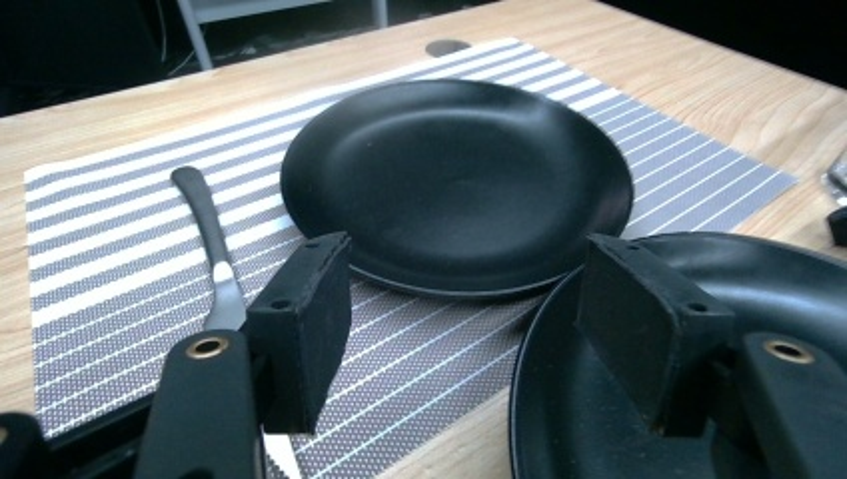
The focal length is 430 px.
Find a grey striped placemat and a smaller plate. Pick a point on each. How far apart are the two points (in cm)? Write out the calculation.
Grey striped placemat: at (108, 210), depth ≈ 27.3 cm
Smaller plate: at (460, 184), depth ≈ 28.1 cm
Gap in the image plane ≈ 22.4 cm
Depth gap = 28.1 - 27.3 = 0.8 cm
Distance = √(gap in the image plane² + depth gap²) = √(22.4² + 0.8²) = 22.4 cm
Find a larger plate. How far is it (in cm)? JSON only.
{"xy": [800, 290], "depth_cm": 20.1}
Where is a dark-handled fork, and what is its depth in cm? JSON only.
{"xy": [214, 262], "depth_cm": 23.8}
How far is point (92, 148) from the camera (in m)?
0.320
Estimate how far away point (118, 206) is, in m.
0.276
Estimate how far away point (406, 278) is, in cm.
20.9
